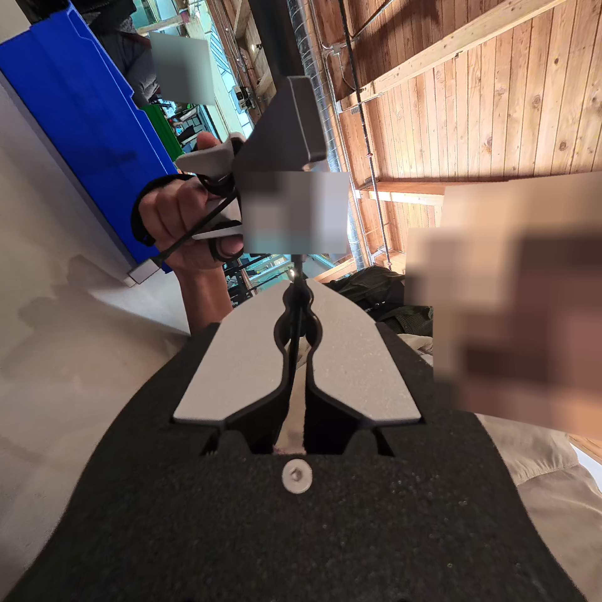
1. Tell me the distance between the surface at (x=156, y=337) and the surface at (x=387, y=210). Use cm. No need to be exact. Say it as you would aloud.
Four hundred sixty-two centimetres.
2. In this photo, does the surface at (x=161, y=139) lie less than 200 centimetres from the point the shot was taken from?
Yes.
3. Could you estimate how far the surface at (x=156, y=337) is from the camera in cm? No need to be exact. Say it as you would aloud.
Thirty-two centimetres.
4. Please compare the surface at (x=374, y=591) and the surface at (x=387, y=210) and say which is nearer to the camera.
The surface at (x=374, y=591).
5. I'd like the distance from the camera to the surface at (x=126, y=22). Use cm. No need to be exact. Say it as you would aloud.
One hundred sixty-two centimetres.
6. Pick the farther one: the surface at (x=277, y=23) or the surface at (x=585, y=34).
The surface at (x=277, y=23).
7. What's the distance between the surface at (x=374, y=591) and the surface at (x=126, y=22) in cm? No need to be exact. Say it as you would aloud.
Two hundred sixty-seven centimetres.
